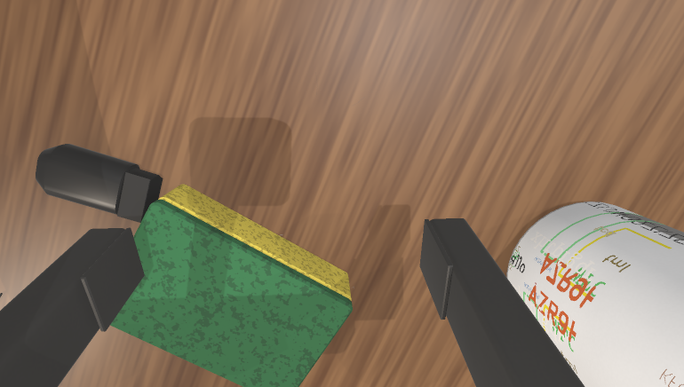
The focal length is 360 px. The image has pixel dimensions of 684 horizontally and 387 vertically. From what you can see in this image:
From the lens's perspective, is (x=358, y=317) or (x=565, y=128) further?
(x=358, y=317)

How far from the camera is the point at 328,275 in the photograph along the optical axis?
6.71 inches

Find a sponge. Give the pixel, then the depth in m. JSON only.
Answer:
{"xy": [232, 295], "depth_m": 0.153}

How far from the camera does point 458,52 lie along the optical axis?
0.529ft

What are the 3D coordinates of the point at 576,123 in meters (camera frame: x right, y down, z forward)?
(0.111, -0.033, 0.173)

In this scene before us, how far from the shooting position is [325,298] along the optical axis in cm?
15.6

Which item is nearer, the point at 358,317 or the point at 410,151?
the point at 410,151

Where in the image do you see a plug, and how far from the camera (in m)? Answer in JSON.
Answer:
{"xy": [97, 181], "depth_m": 0.151}

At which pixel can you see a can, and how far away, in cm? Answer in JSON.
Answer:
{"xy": [621, 300], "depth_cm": 12.4}

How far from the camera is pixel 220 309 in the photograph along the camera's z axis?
0.155 metres

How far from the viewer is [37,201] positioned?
17.0cm

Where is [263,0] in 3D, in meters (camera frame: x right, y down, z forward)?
(-0.033, -0.082, 0.151)

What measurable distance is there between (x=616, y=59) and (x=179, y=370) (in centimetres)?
26.9

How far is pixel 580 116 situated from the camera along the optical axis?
17.2cm

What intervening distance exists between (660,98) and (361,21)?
14.5cm

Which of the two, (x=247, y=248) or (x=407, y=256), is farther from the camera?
(x=407, y=256)

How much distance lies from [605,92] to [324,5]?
0.135m

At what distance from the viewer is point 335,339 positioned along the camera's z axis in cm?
19.9

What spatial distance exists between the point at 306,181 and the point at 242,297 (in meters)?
0.060

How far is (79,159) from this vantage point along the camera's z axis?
0.494ft
